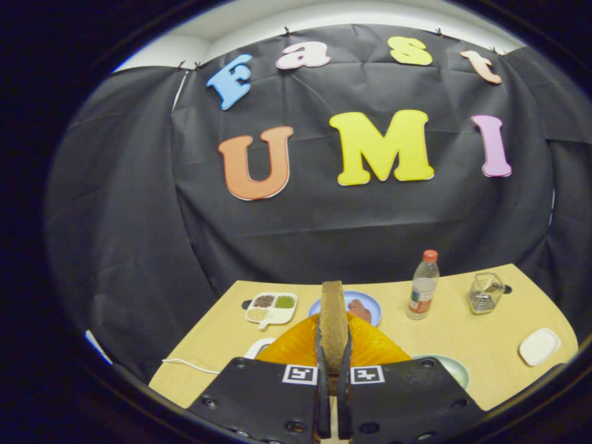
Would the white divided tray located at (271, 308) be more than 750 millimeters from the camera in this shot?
No
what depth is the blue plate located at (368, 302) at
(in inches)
20.2 inches
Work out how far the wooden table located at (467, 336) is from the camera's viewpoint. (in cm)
26.3 centimeters
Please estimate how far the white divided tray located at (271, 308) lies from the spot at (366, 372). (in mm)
580 millimeters
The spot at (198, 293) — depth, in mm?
821 millimeters
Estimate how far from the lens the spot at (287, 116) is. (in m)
0.690 meters
